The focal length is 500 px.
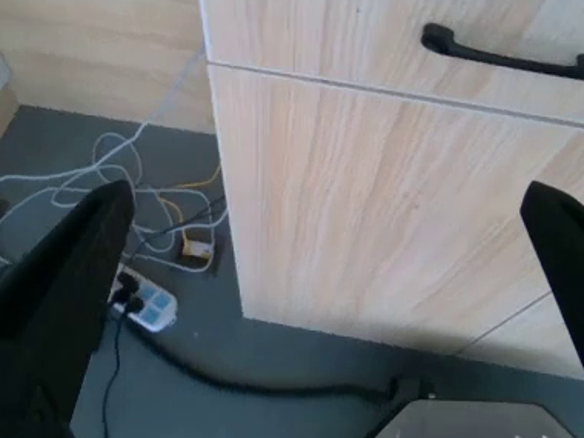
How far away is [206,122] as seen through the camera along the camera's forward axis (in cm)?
118.0

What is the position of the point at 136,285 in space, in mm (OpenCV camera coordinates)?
(-309, 132, 1031)

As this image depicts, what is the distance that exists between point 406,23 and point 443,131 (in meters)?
0.116

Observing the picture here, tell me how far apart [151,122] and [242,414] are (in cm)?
68.2

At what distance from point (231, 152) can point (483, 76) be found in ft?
0.804

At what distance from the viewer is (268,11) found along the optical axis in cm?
35.2

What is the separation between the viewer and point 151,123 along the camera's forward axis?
1214 millimetres

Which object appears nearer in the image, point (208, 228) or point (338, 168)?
point (338, 168)

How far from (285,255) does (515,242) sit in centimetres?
29.3

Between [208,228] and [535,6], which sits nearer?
[535,6]

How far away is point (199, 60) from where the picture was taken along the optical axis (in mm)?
1013

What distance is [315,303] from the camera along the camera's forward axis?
85.6cm

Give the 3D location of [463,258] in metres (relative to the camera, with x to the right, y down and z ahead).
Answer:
(0.211, 0.049, 0.627)

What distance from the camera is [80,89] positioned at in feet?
3.756

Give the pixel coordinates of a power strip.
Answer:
(145, 300)

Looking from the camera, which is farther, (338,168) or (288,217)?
(288,217)

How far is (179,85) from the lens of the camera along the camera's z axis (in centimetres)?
108.1

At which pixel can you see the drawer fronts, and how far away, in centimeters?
(420, 194), 51.9 centimeters

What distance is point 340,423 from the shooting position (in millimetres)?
971
